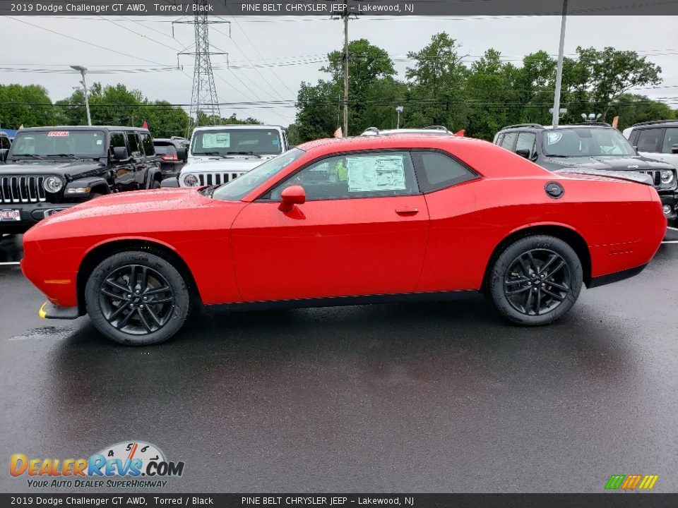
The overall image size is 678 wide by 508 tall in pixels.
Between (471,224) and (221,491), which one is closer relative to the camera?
(221,491)

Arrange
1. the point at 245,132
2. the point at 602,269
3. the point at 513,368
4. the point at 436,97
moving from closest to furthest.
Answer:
the point at 513,368 < the point at 602,269 < the point at 245,132 < the point at 436,97

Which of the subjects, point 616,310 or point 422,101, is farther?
point 422,101

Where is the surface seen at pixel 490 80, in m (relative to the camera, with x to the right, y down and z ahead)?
(22.86, -26.17, 75.12)

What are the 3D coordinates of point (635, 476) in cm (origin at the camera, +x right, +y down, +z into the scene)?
(148, 112, 249)

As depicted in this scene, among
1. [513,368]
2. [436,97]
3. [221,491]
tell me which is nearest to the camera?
[221,491]

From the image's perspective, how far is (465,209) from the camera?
407 cm

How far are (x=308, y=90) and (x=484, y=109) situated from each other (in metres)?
26.7

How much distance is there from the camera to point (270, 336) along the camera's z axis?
426 cm

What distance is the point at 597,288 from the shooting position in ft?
18.2

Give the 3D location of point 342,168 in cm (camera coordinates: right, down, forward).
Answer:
(3, -71, 410)

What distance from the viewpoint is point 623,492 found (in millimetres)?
2393

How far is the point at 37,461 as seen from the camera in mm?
2656

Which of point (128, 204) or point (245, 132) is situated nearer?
point (128, 204)

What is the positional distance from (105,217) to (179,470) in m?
2.20

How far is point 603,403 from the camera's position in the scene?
316 centimetres

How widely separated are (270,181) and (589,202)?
2693 mm

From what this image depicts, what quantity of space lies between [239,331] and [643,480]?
3.11 metres

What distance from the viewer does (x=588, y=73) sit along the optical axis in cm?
7194

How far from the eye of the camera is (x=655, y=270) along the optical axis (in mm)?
6285

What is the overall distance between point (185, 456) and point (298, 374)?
1075mm

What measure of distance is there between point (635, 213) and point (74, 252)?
4660mm

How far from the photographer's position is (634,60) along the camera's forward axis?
6956 centimetres
